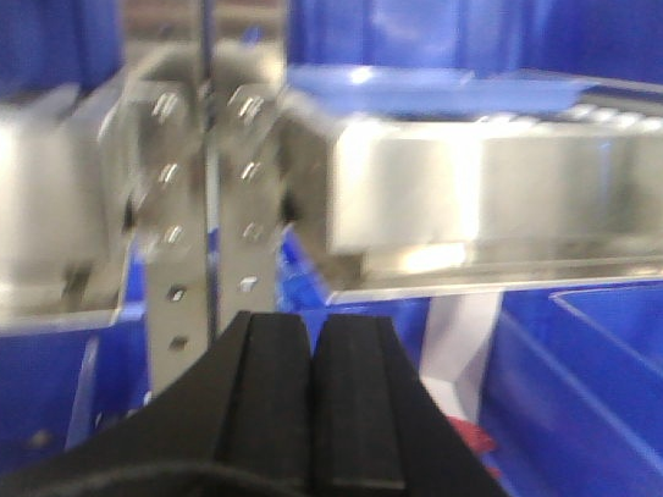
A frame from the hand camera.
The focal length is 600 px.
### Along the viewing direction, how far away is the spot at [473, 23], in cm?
87.7 centimetres

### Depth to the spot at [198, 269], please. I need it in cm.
45.8 centimetres

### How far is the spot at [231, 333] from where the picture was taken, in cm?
10.8 centimetres

